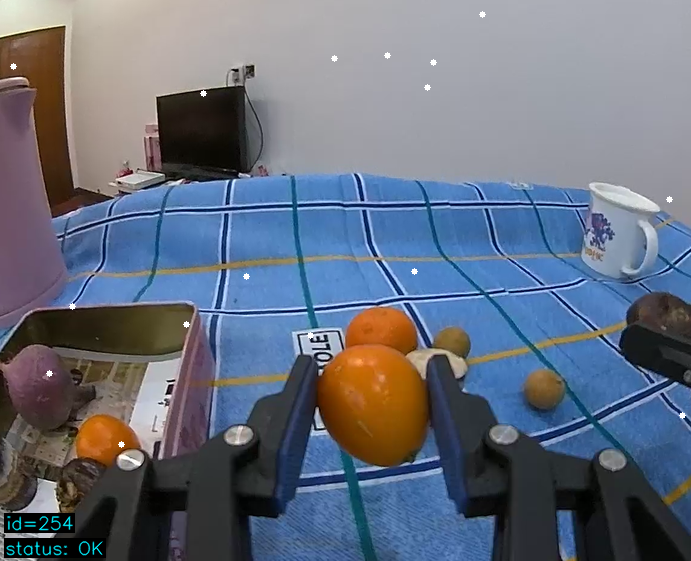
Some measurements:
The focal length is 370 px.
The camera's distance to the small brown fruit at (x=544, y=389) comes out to 195 millimetres.
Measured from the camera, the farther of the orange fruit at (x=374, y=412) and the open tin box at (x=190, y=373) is the open tin box.
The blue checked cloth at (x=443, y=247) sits 412 millimetres from the camera.
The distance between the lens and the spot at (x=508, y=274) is 359 millimetres.
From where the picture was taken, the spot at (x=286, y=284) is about 335 millimetres away.
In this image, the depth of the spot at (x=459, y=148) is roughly 1304 millimetres.
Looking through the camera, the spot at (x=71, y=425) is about 173 millimetres away.
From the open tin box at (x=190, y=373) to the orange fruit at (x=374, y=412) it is 119 millimetres.
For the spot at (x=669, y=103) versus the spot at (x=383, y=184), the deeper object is the spot at (x=669, y=103).
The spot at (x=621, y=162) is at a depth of 985 millimetres.
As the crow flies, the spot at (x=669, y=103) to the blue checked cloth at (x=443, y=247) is 1201 millimetres.
